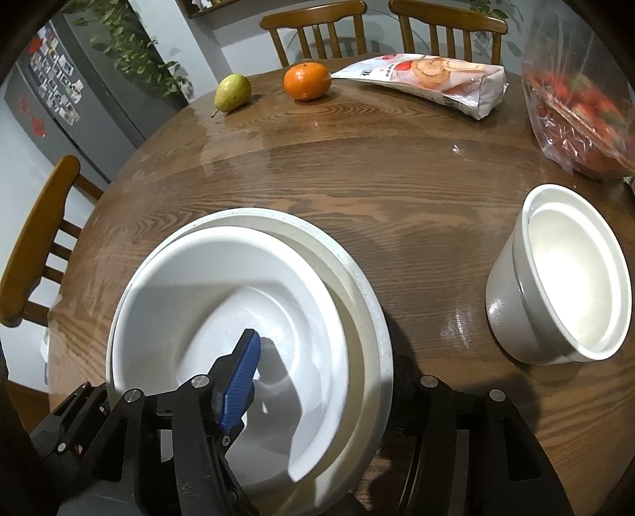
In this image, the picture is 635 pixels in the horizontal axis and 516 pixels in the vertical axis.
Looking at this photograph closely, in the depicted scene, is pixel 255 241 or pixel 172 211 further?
pixel 172 211

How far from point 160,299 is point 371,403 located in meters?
0.112

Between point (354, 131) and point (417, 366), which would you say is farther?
point (354, 131)

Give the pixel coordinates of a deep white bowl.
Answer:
(563,285)

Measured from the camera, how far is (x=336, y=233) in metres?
0.160

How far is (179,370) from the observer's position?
118 mm

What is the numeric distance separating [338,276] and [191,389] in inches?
2.66

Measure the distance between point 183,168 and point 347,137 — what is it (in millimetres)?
202

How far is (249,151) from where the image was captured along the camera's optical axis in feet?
0.762

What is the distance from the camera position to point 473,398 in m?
0.068

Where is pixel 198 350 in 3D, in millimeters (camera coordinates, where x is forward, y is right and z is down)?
(127, -69, 47)

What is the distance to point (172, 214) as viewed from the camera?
0.219 meters

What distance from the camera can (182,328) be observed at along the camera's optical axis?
0.124 meters

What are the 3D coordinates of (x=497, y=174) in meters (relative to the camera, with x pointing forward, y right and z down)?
(0.153, 0.153, -0.082)

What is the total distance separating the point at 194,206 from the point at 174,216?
0.085 feet

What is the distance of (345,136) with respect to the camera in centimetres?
20.8

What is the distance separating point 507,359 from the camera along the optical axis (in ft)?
0.327

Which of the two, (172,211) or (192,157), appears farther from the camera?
(192,157)
